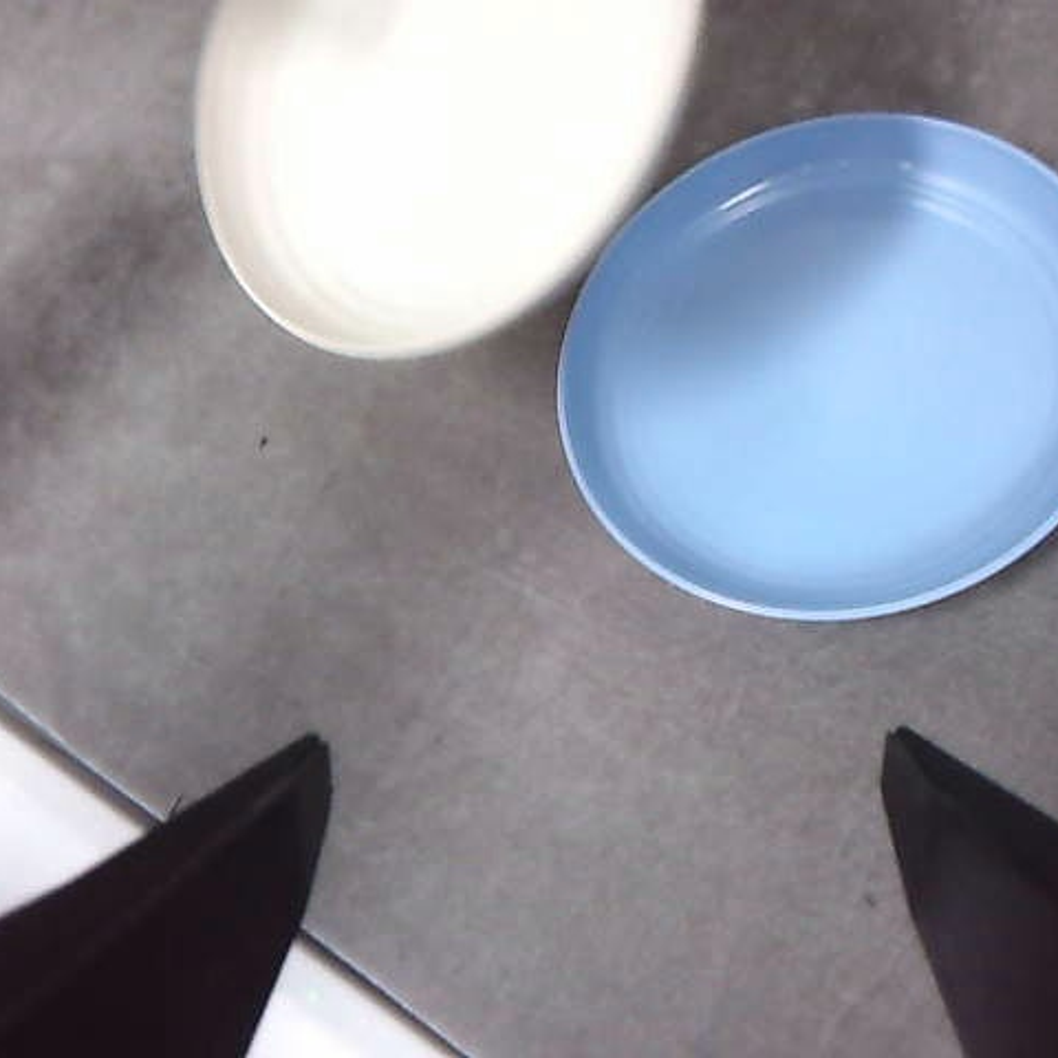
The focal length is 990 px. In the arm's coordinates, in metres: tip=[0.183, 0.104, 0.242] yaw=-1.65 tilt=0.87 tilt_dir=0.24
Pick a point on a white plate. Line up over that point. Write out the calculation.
White plate: pixel (437, 166)
Going straight down, the gripper lands at: (843, 908)
Offset right in the picture ≈ -0.107 m
Offset up in the picture ≈ 0.241 m
Picture right, in the arm's axes = (cos(yaw), sin(yaw)) = (cos(-1.65), sin(-1.65)) = (-0.079, -0.997)
Picture up, in the arm's axes = (-sin(yaw), cos(yaw)) = (0.997, -0.079)
Move = offset right × picture right + offset up × picture up = -0.107 × (-0.079, -0.997) + 0.241 × (0.997, -0.079) = (0.249, 0.088) m
Goal = tip + move = (0.183, 0.104) + (0.249, 0.088) = (0.432, 0.192) m
Length of the move = √(0.249² + 0.088²) = 0.264 m
Lined up before moving (within 0.02 m)? 0.264 ≥ 0.02, so no
